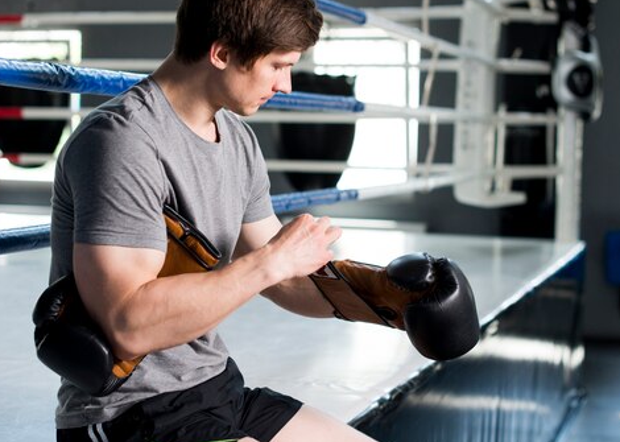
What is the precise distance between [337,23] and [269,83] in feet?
17.6

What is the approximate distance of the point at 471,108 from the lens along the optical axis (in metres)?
4.06

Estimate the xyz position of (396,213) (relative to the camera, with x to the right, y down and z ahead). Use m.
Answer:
(0.51, -0.05, 6.52)

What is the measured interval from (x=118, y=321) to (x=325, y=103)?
1.55 m

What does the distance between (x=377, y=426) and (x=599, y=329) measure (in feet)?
15.9

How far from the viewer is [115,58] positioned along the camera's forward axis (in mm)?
6998

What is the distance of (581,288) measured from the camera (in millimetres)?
4088

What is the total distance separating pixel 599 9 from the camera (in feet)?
20.0

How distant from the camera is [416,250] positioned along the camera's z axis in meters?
3.55

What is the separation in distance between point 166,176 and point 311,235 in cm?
16

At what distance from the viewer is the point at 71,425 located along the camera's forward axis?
1.16 m

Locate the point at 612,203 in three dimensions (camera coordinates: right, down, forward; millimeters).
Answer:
(1668, -94, 6146)

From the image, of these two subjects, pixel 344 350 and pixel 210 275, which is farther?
pixel 344 350

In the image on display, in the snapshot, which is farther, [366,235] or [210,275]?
[366,235]

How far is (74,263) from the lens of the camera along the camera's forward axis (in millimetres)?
1063

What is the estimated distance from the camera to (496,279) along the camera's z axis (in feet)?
9.79

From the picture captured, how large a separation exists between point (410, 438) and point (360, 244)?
80.2 inches

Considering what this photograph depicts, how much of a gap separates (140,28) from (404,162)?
187cm

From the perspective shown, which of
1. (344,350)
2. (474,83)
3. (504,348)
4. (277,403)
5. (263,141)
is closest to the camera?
(277,403)

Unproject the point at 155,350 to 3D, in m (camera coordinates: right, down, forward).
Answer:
(-0.15, 0.13, 1.08)

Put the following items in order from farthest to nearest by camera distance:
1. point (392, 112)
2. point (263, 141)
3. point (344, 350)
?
point (263, 141), point (392, 112), point (344, 350)

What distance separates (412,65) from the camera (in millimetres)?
3616
